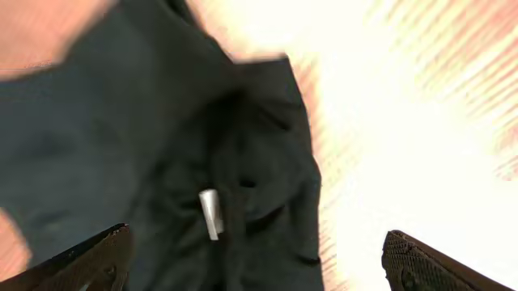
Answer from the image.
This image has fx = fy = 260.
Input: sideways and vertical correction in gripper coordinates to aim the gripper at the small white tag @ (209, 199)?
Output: 39 mm left; 57 mm down
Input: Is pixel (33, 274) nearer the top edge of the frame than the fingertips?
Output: No
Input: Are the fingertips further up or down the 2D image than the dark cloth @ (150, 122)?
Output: Down
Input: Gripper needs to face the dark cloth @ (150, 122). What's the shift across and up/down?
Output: 81 mm left; 2 mm up
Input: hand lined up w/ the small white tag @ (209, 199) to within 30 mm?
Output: No
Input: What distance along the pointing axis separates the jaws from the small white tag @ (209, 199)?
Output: 97 mm
